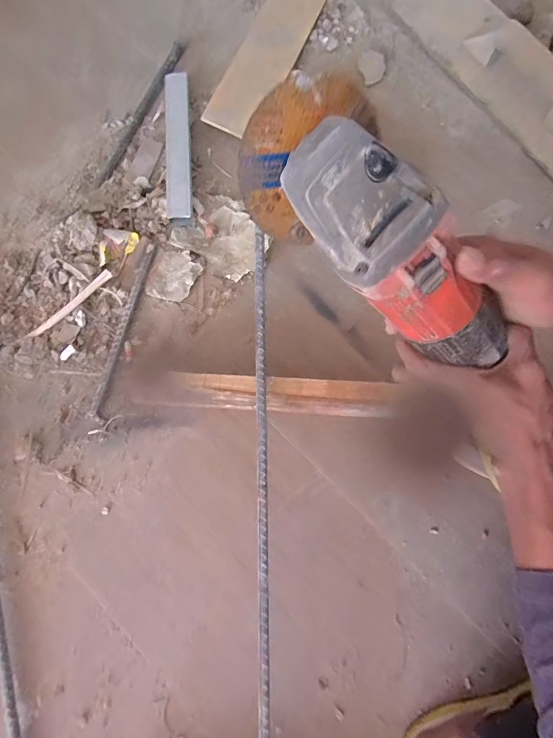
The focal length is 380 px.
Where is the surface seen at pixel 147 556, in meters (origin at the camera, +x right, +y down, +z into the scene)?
(-0.160, 0.233, 0.477)

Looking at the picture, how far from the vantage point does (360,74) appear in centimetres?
63.2

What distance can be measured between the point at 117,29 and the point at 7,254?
0.466 meters

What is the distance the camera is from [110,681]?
44.5cm

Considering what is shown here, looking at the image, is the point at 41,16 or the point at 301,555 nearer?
the point at 301,555

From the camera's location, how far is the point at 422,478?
19.36 inches

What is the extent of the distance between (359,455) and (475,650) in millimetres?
252

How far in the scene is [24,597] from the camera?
1.508 ft

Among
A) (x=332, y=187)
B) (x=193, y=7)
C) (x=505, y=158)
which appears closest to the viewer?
(x=332, y=187)

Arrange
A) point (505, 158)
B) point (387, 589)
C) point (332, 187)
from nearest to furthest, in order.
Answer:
point (332, 187), point (387, 589), point (505, 158)

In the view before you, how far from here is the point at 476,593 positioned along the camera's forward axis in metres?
0.460

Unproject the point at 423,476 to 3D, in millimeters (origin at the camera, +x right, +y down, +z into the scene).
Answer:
(189, 137, 493)

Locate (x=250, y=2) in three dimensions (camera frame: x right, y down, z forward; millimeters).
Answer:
(-45, -644, 674)

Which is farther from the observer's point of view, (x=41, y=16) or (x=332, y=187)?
(x=41, y=16)

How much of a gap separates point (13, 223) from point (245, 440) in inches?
18.65

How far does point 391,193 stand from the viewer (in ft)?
0.642

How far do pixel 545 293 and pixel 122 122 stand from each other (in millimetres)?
655

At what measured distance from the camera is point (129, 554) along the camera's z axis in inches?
18.73

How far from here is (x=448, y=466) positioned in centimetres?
49.2

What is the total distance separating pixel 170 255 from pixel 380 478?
427mm

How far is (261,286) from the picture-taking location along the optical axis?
46.9 cm

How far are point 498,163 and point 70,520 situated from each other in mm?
806

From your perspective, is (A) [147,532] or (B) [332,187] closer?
(B) [332,187]
